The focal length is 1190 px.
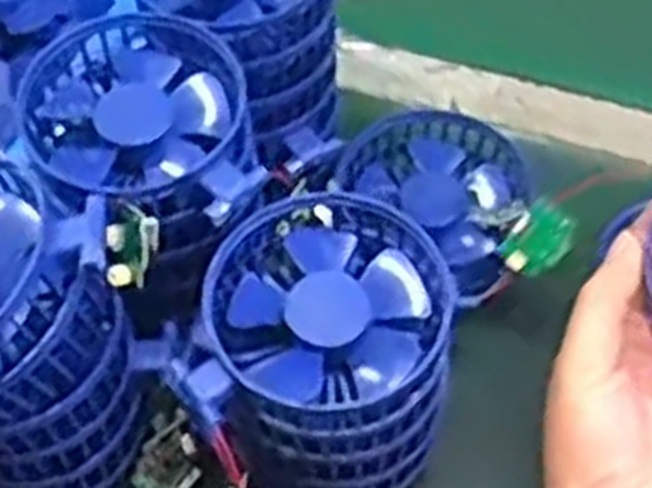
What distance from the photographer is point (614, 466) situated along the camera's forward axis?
1.471 feet

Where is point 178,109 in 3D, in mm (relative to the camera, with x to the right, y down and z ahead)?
(-60, -54, 475)

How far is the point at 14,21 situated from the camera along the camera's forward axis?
622 mm

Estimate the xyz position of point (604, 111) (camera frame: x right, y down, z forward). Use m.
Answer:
(0.149, -0.072, 0.647)

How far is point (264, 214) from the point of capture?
457mm

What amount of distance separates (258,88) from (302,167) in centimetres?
4.7

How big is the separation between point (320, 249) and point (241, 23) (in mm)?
111

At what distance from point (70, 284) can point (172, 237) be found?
0.061 metres

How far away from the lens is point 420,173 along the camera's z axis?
57.2cm

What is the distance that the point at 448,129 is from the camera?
23.18 inches

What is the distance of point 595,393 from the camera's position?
0.452 m

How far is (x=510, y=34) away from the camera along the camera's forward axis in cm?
78.5

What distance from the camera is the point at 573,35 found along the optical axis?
77.7 centimetres

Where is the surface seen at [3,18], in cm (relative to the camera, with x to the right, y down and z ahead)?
(-17.2, -12.0, 61.8)

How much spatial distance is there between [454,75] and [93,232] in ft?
1.017

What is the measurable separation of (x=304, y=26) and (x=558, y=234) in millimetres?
143

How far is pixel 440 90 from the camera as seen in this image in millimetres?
652
